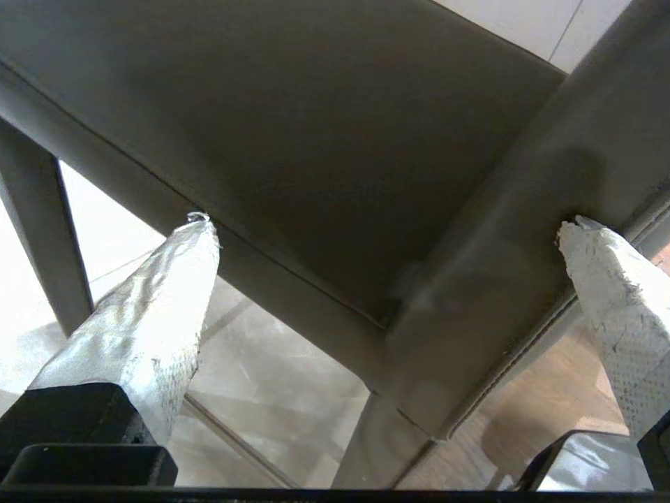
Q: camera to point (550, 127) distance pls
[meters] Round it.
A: about 0.14 m
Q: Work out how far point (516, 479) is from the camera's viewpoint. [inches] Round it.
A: about 29 in
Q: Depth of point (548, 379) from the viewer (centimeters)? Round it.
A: about 89 cm
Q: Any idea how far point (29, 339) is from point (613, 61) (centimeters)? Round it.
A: about 85 cm
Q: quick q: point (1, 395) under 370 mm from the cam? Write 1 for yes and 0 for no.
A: 0
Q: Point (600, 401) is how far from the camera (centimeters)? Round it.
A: about 88 cm
